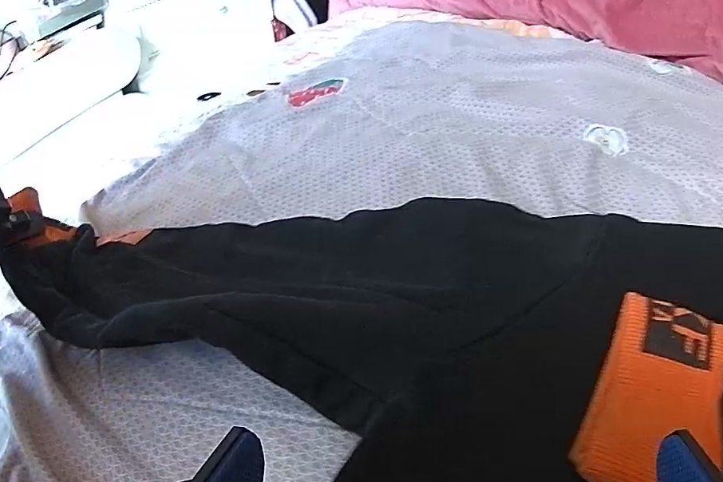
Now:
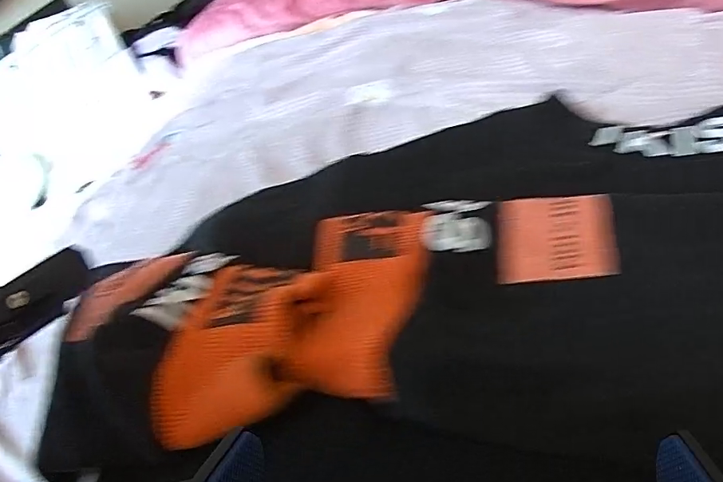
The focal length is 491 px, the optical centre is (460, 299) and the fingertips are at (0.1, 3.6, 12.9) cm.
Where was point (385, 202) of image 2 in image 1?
[663, 289]
